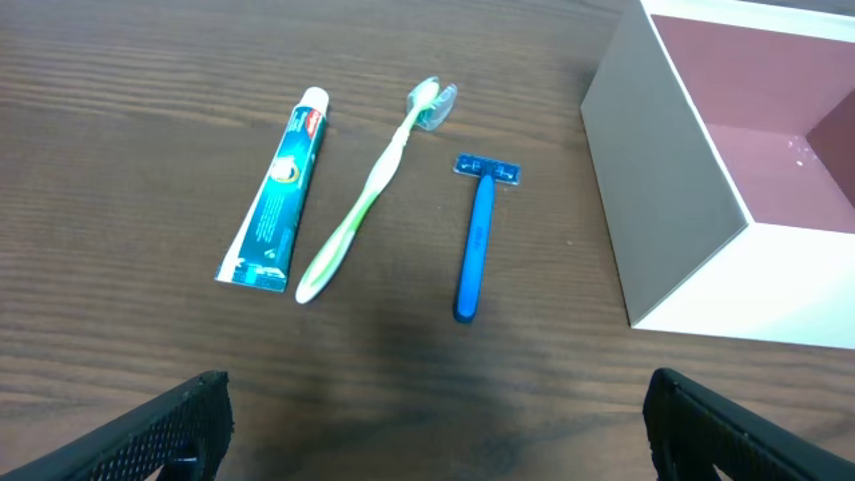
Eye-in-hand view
Prompt: Would shifting the blue razor at <494, 171> to the right, in the camera's view, reduce its clearance from the toothpaste at <254, 267>?
A. yes B. no
Response: B

Prompt: Scanning the image left to right, which of the blue razor at <494, 171> or the toothpaste at <254, 267> would the arm reach last?
A. the toothpaste B. the blue razor
Response: B

Prompt: Once the picture is rotated 180 degrees, which would have the larger top-origin y pixel value, the blue razor at <494, 171> or the toothpaste at <254, 267>?
A. the blue razor B. the toothpaste
Response: A

